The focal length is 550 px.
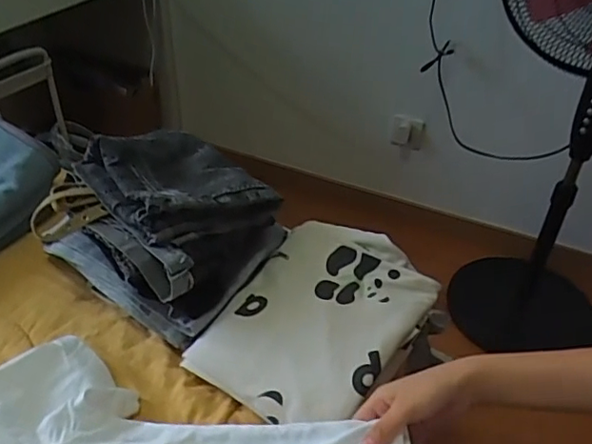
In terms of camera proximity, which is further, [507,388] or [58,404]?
[58,404]

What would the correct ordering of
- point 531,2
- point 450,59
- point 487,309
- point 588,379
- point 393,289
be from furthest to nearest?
point 487,309
point 450,59
point 531,2
point 393,289
point 588,379

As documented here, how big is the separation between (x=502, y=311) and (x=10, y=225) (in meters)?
1.13

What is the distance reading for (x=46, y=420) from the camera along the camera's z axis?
22.86 inches

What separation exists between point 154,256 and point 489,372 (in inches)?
14.49

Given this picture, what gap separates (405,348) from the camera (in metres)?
0.64

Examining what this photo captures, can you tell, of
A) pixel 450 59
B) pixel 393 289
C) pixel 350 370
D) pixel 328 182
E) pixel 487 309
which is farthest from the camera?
pixel 328 182

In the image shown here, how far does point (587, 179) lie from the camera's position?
1.08 meters

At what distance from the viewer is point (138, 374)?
0.65m

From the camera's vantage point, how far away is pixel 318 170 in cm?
161.6

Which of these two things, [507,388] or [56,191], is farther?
[56,191]

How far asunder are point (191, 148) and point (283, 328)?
275 millimetres

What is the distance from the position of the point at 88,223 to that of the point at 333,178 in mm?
1036

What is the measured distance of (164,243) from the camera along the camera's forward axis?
0.63 m

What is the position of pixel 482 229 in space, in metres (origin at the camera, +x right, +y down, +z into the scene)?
(0.493, 0.019, 1.462)

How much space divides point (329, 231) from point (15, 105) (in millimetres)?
960

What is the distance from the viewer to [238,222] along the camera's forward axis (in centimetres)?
66.9

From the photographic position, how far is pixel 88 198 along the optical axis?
26.50 inches

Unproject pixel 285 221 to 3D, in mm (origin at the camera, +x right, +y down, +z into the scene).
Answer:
(-37, -2, 1846)

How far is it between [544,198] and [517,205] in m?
0.07

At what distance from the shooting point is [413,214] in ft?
5.03

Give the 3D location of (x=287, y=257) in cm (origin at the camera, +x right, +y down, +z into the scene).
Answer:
(-1.0, 4.6, 70.9)

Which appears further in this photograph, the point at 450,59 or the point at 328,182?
the point at 328,182
